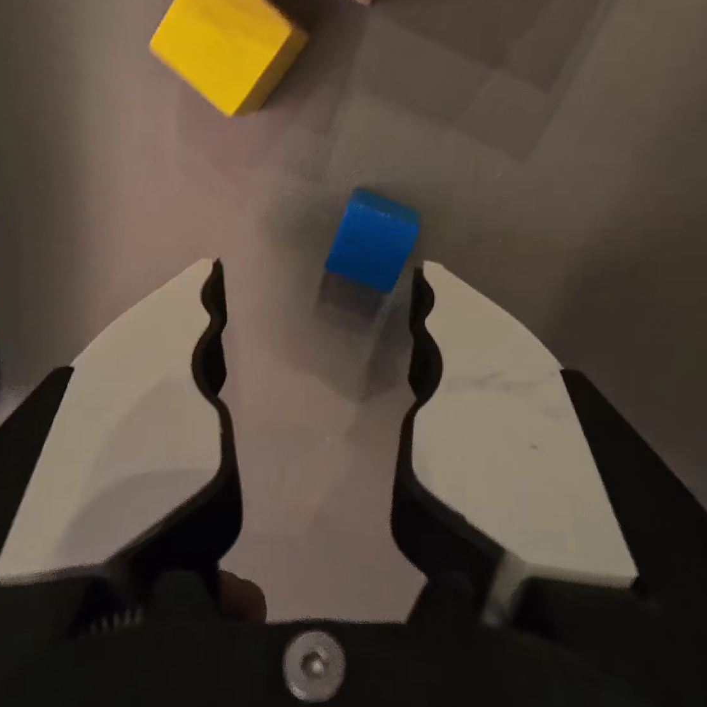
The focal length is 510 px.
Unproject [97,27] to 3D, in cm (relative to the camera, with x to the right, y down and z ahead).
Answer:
(-7.2, -9.1, 13.0)

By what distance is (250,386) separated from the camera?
185 millimetres

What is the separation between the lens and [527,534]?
69 millimetres

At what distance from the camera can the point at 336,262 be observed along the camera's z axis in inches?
5.42

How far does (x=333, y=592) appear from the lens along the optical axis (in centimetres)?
23.3

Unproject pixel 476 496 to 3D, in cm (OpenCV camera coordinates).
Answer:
(1.6, 1.9, 7.3)

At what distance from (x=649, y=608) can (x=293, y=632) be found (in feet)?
0.13

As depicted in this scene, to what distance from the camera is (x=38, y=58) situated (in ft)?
0.44

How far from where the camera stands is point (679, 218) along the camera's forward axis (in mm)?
146

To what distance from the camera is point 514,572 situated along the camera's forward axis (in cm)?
6.5

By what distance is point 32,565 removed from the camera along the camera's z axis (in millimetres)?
61

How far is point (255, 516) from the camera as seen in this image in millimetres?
216

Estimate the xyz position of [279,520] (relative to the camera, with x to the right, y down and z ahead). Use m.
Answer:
(-0.032, 0.067, 0.215)
